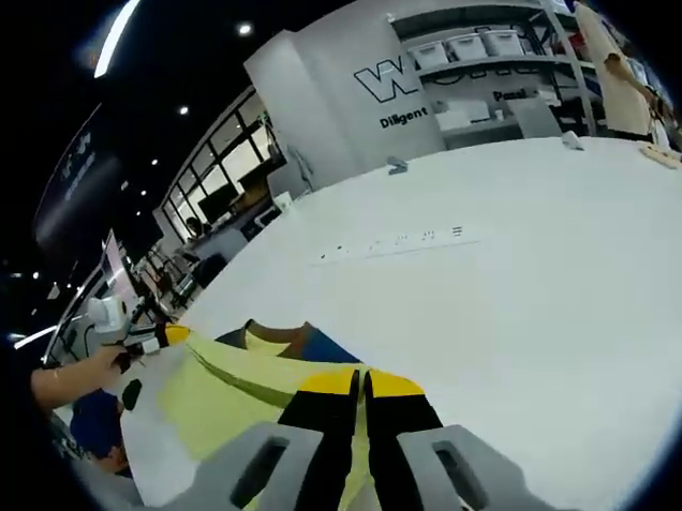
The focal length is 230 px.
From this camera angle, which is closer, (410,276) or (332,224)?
(410,276)

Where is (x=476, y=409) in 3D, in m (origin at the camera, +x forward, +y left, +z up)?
(0.108, -0.092, -0.106)

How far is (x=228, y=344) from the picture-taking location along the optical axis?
303 millimetres

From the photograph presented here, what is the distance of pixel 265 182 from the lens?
7.569 feet

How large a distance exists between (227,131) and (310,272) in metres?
4.193

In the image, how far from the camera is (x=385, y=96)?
1946 millimetres

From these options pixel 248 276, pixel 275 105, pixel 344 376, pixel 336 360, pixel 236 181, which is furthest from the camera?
pixel 236 181

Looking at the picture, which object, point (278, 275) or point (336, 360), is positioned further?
point (278, 275)

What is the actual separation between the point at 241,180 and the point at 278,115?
1.811 meters

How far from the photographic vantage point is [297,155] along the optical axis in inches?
90.78

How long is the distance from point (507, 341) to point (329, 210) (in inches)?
22.91

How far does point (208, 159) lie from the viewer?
12.421 ft

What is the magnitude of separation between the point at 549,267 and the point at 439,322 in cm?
13.9

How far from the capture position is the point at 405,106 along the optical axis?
6.360ft

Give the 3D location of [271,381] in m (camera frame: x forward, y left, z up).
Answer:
(0.161, 0.059, -0.104)

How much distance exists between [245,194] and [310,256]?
199.1cm

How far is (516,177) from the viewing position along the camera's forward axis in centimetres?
33.9

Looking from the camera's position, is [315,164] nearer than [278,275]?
No

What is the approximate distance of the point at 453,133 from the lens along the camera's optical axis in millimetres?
1454

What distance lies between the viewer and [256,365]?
184 millimetres

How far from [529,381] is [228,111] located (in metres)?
4.460

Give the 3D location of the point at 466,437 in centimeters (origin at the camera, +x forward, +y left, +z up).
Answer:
(4.3, -3.6, -5.4)

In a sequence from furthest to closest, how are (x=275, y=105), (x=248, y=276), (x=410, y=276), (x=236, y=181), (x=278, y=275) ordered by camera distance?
(x=236, y=181), (x=275, y=105), (x=248, y=276), (x=278, y=275), (x=410, y=276)
